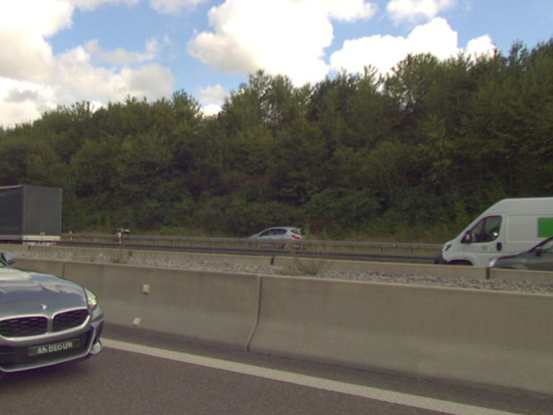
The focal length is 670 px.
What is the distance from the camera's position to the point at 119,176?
72.3 metres

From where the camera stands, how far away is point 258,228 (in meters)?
58.3

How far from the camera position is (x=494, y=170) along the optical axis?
186 feet

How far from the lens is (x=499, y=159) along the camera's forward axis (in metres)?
56.1

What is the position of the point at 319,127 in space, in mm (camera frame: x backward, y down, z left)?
(-66372, -7598, -4075)

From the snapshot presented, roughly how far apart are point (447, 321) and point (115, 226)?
67.5 m

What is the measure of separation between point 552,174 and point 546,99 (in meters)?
5.24

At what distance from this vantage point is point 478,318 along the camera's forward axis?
603 cm

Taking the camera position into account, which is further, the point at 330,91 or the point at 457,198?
the point at 330,91

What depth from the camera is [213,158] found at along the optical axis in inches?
2619

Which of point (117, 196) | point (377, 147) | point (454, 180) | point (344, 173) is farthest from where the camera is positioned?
point (117, 196)

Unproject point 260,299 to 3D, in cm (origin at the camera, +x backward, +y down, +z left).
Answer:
(-730, 98, 19)

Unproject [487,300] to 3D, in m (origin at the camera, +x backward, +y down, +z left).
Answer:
(-7.22, 0.93, -2.16)

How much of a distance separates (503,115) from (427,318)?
46248 mm

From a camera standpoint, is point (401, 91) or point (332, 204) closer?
point (332, 204)

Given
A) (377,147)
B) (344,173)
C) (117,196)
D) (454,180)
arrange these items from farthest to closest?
(117,196) > (377,147) > (344,173) > (454,180)

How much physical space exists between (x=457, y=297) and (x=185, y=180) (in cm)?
7024

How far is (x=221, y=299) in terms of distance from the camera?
7.62m

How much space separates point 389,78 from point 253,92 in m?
16.2

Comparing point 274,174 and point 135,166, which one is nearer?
point 274,174

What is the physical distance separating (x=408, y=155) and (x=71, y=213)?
1273 inches

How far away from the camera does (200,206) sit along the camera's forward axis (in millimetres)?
65041

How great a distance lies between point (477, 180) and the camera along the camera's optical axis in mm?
54166
